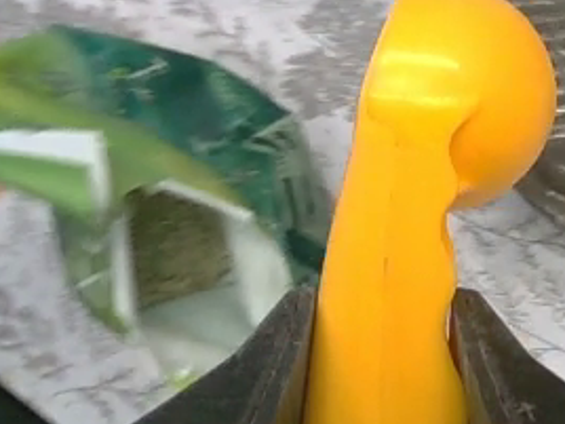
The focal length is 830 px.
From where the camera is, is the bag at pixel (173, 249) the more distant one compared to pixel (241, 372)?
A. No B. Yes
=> B
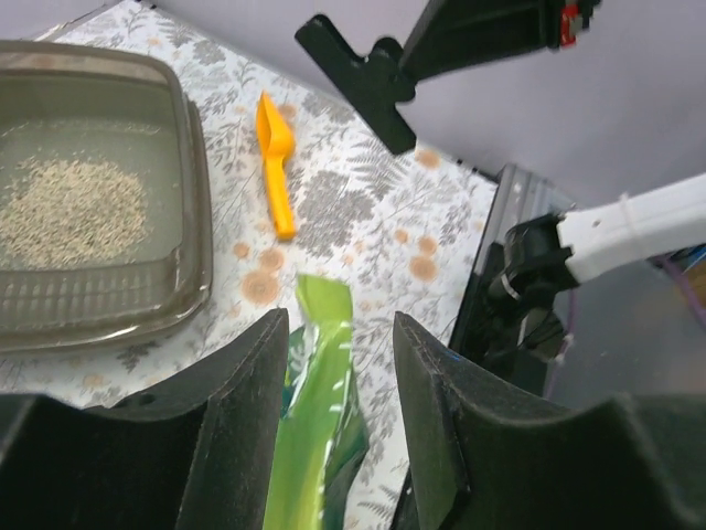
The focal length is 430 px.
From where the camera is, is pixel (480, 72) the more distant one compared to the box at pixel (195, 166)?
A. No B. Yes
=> B
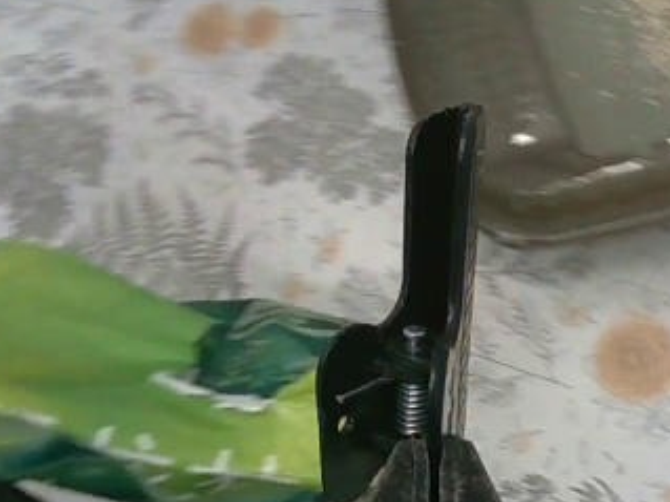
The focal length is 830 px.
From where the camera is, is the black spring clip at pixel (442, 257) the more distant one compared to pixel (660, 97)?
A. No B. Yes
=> A
